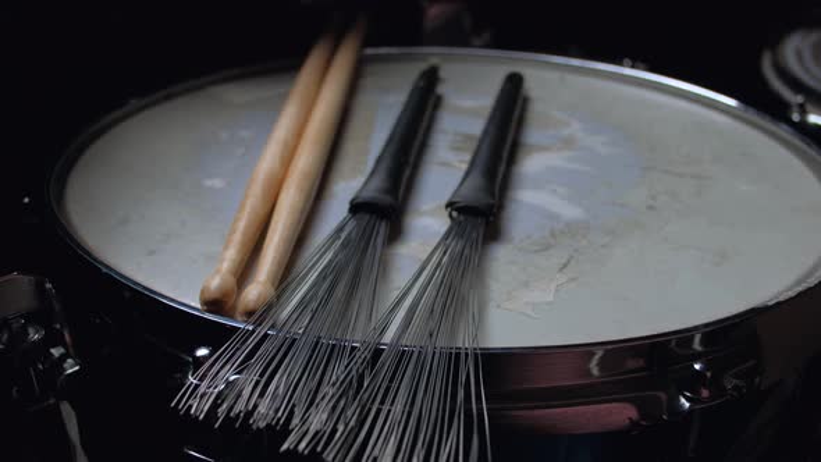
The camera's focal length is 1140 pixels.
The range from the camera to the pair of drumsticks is five hundred thirty millimetres.
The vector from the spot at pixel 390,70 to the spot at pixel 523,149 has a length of one hundred forty-seven millimetres.
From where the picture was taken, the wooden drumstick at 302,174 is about five hundred twenty-five millimetres away.
